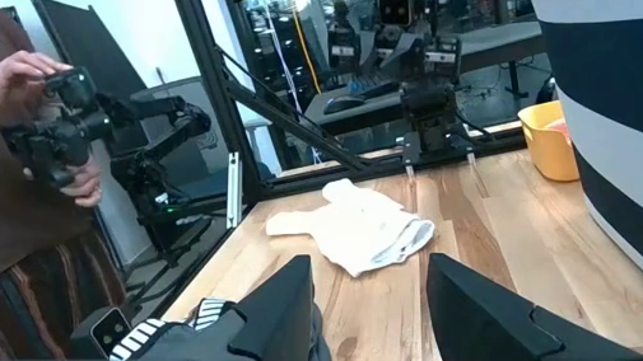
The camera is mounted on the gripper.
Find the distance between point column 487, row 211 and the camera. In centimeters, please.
52.5
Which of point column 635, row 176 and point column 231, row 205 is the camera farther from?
point column 231, row 205
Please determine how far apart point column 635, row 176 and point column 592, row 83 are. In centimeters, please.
7.0
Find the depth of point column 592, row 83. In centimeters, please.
28.0
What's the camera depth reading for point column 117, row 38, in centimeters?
310.7
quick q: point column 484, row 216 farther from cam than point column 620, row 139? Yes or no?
Yes.
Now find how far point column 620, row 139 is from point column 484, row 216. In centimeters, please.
26.4
